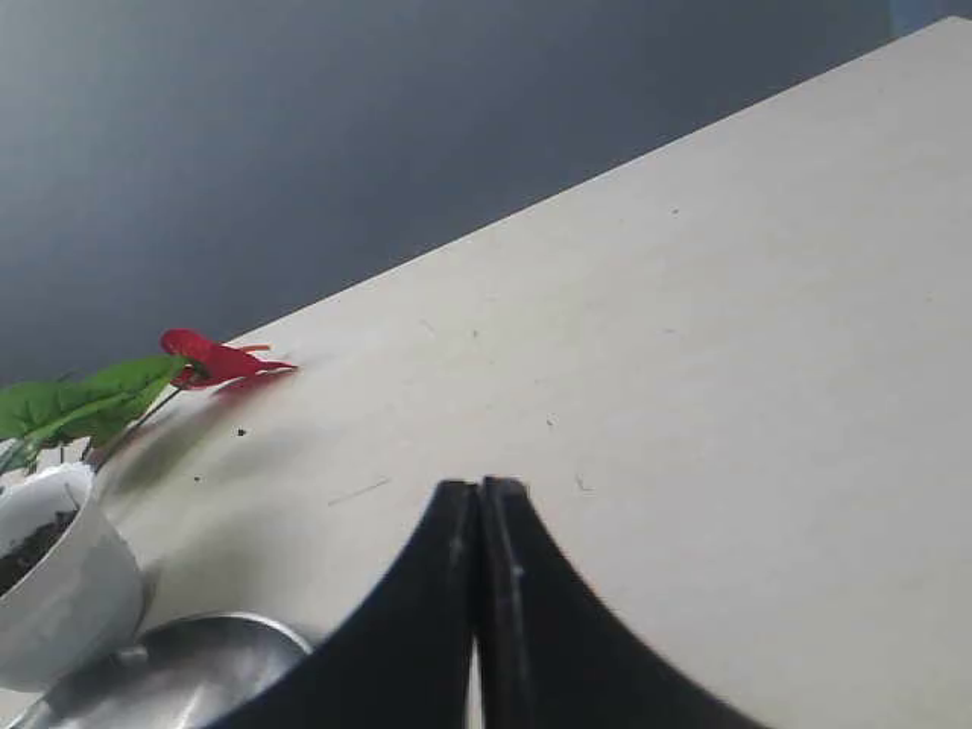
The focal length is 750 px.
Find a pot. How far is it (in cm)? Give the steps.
Location: (59, 593)
Edges: (72, 462), (72, 672)
Span in pixels = 672 - 462 = 210 px
Real span ≈ 11.8 cm
Distance from the camera = focal length * real span / span in pixels = 750 * 11.8 / 210 = 42.1 cm
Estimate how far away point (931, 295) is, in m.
0.375
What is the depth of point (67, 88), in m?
0.883
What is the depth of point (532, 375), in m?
0.470
